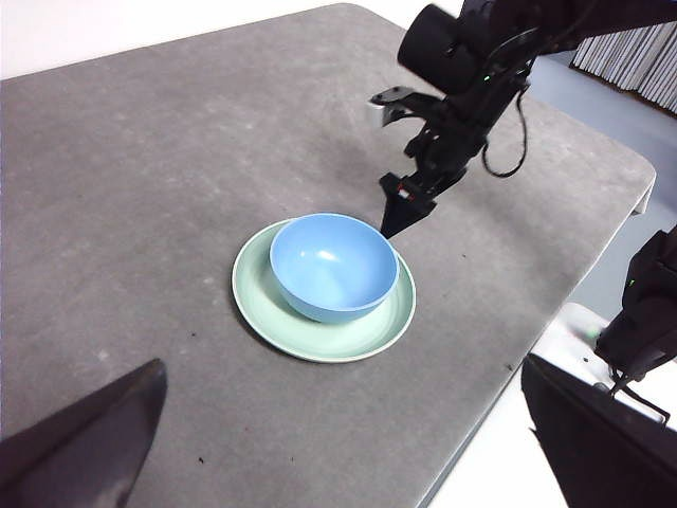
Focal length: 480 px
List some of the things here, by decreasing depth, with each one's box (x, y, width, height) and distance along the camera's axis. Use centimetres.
1. blue bowl: [270, 213, 129, 110], 55.3 cm
2. light green plate: [232, 221, 184, 142], 50.6 cm

